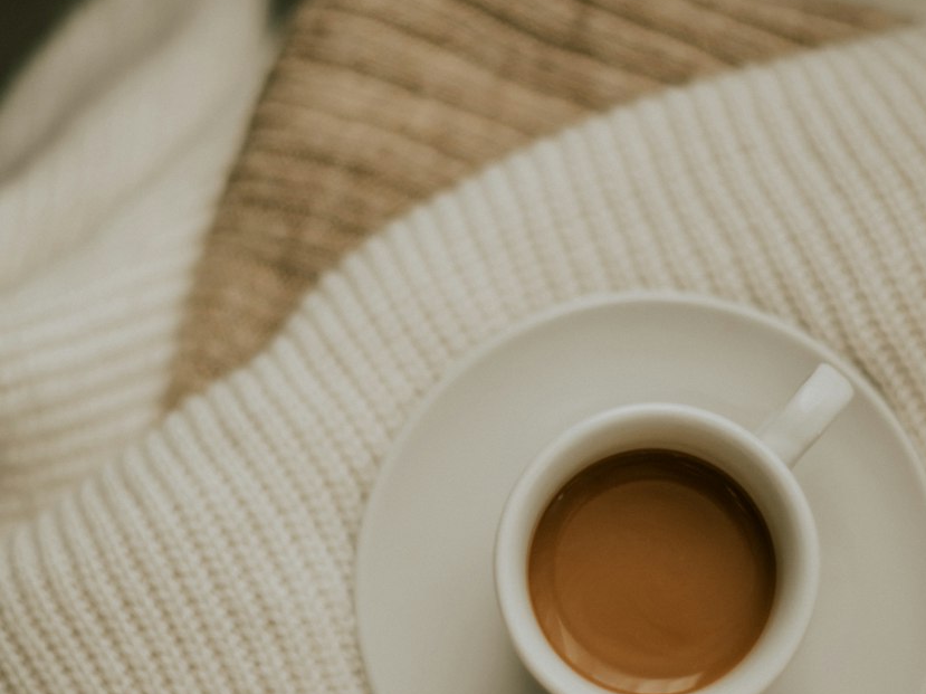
The real-world width of the espresso cup seen at (x=757, y=488) is close to 6.0cm.
In camera coordinates, the espresso cup seen at (x=757, y=488) has a depth of 25.2cm.
